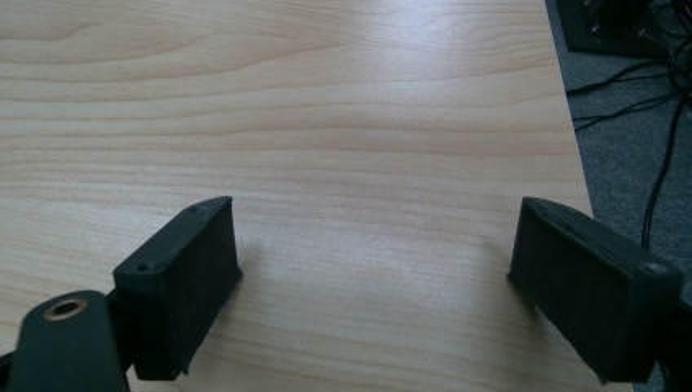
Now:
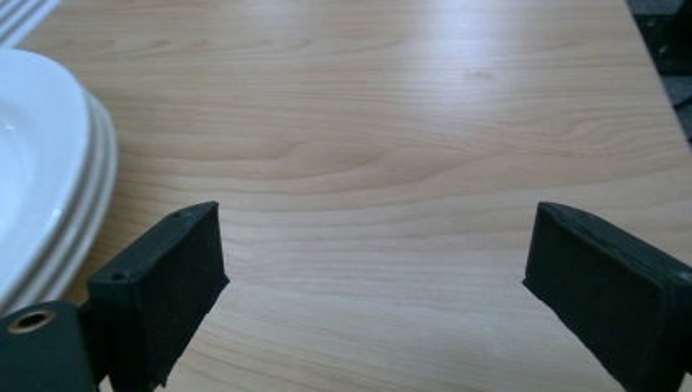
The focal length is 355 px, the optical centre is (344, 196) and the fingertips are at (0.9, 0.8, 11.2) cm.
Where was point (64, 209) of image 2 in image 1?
out of view
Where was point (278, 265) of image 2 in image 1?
[10, 166]
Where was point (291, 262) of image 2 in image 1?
[29, 161]
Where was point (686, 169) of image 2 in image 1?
[544, 68]
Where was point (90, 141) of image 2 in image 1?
out of view
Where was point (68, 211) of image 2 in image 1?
out of view
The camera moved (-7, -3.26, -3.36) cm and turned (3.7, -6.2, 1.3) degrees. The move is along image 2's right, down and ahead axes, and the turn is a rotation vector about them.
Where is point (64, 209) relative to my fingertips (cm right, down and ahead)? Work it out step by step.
Match in image 1: out of view, so can't triangulate
Depth ≈ 13.4 cm
Right of the camera = (x - centre x) · depth / focal length = (64 - 344) · 13.4 / 355 = -10.6 cm
Down from the camera = (y - centre y) · depth / focal length = (209 - 196) · 13.4 / 355 = 0.5 cm
Offset = (right, down, depth) - fingertips = (-10.6, 0.5, 13.4) - (0.9, 0.8, 11.2) = (-11.5, -0.3, 2.2) cm
Between the fingers? no
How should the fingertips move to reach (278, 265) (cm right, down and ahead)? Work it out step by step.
Match in image 1: (10, 166)
Lens distortion: small
Without the rotation = (10, 166) rotated by (-3.7, 6.2, -1.3) degrees = (76, 197)
Disparity in x = 76 - 278 = -202 px
Pixels from centre = 76 - 344 = -268 px
Depth = (focal length · move right - pixels from centre · move ahead) / disparity = (355 · (-7) - (-268) · (-3.36)) / (-202) = (-2485 - 900.48) / (-202) = -3385.48 / (-202) = 16.8 cm
Right of the camera = (x - centre x) · depth / focal length = (278 - 344) · 16.8 / 355 = -3.1 cm
Down from the camera = (y - centre y) · depth / focal length = (265 - 196) · 16.8 / 355 = 3.3 cm
Offset = (right, down, depth) - fingertips = (-3.1, 3.3, 16.8) - (0.9, 0.8, 11.2) = (-4.0, 2.5, 5.6) cm
Between the fingers? no
